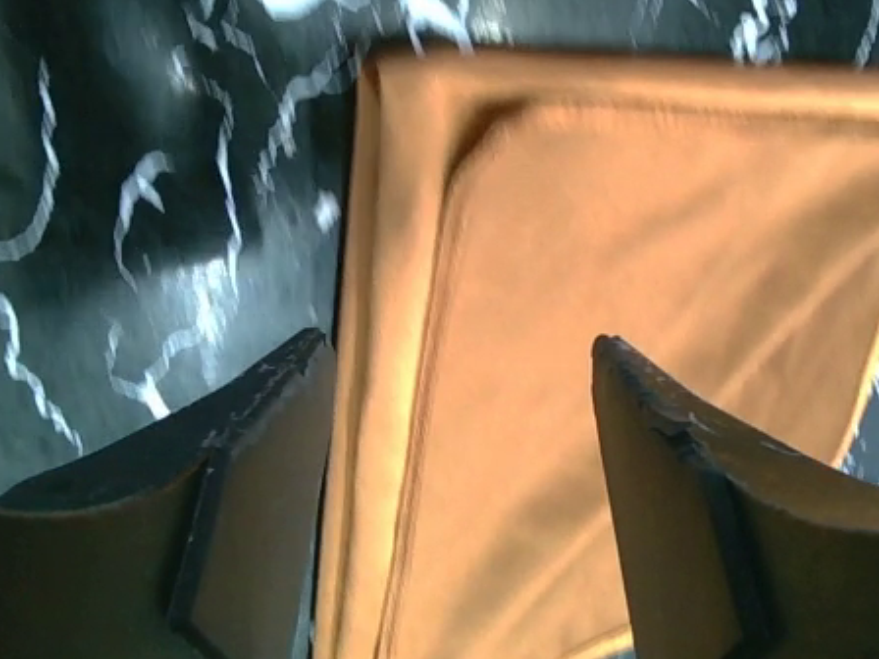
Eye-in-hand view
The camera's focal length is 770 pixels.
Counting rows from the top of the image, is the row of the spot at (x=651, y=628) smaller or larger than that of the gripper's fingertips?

Larger

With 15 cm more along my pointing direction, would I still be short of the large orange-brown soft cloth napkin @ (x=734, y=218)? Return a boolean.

False

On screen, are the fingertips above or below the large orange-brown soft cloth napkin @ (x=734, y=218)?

Below

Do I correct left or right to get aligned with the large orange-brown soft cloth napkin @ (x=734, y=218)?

Right

